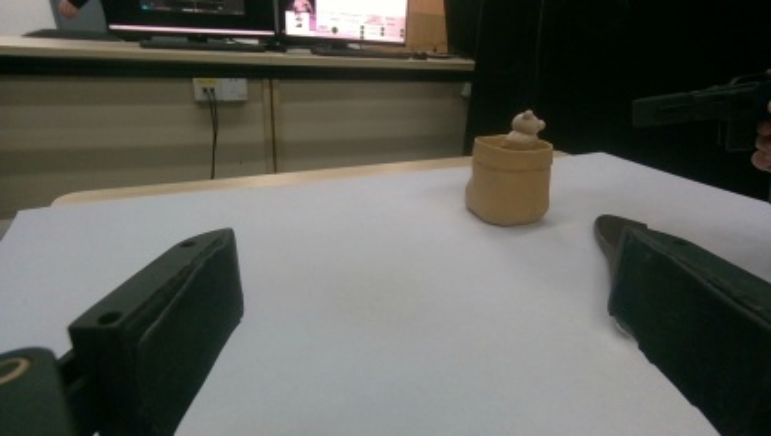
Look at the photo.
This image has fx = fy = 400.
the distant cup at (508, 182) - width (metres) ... 0.07
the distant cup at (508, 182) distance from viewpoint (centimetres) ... 37
